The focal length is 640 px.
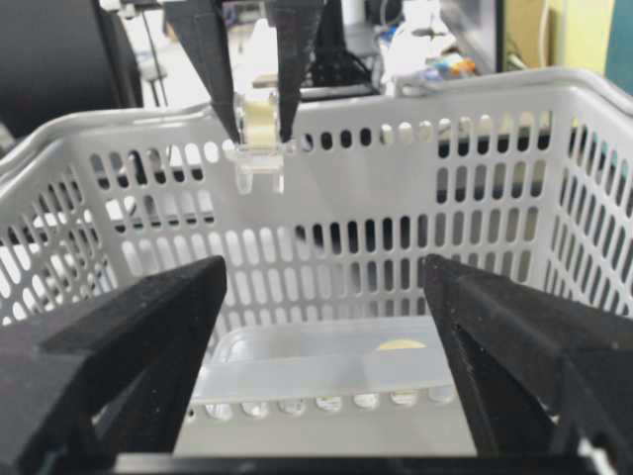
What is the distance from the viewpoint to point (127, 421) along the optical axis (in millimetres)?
118

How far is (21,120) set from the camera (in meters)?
1.374

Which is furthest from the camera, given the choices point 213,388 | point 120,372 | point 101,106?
point 101,106

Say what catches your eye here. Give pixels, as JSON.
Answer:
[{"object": "dispenser", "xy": [259, 138]}]

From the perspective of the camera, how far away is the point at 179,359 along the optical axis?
5.45 inches

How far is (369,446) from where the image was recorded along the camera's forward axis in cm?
28.6

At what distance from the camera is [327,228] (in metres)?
0.524

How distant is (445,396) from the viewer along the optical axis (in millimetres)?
263

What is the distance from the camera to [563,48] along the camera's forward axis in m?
2.051

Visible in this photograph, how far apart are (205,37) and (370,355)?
160 mm

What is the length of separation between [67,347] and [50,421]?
0.41 inches

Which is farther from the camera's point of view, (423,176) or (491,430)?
(423,176)

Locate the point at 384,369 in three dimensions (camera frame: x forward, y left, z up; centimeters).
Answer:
(24.0, -2.7, -4.6)

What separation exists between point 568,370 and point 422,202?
43.3 centimetres

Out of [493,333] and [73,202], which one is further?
[73,202]

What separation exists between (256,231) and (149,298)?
42.0cm

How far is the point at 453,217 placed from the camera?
0.524 metres

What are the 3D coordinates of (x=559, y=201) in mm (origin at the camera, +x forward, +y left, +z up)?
(498, -191, 35)
